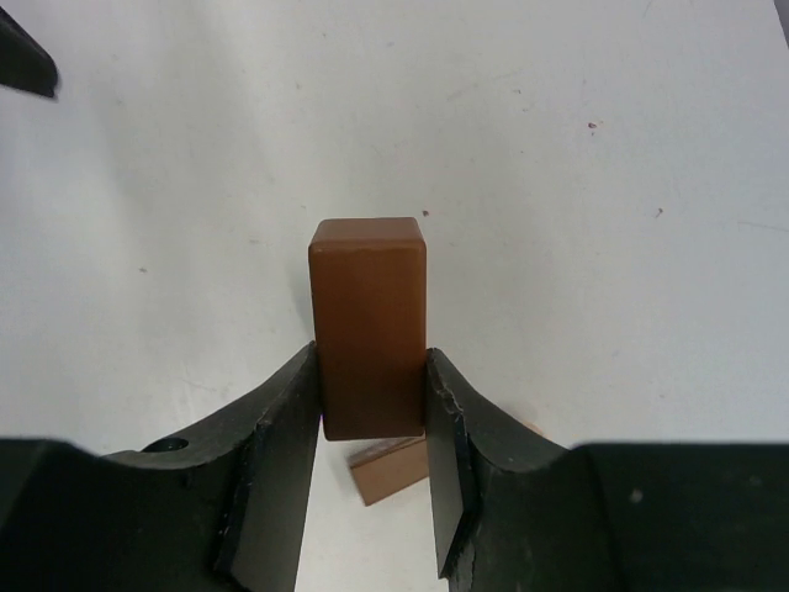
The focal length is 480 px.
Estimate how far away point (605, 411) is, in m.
0.383
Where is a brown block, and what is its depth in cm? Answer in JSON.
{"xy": [367, 264], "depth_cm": 11.9}
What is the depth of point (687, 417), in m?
0.392
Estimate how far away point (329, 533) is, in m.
0.350
